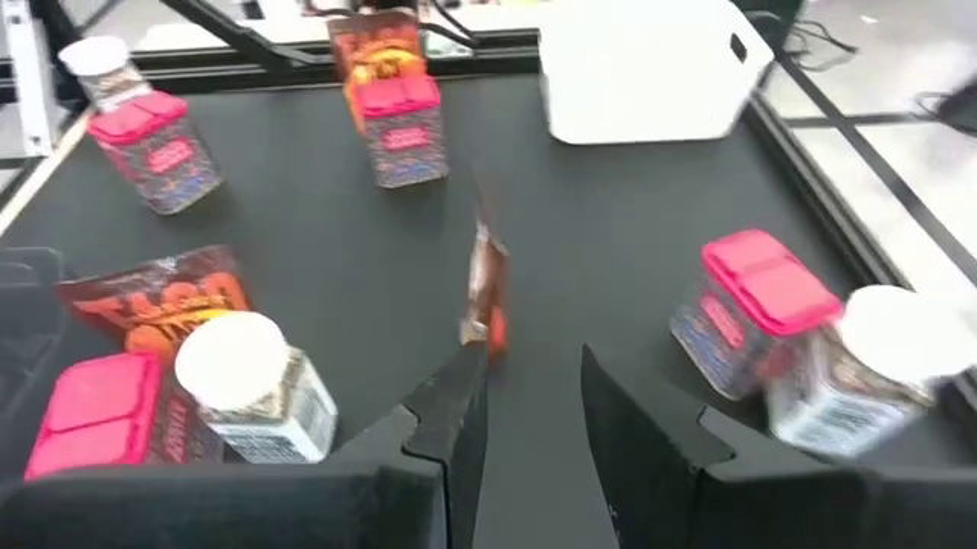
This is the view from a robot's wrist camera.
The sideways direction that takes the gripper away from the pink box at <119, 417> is right.
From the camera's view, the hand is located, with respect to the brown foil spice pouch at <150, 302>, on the right.
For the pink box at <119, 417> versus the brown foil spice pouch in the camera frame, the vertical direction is down.
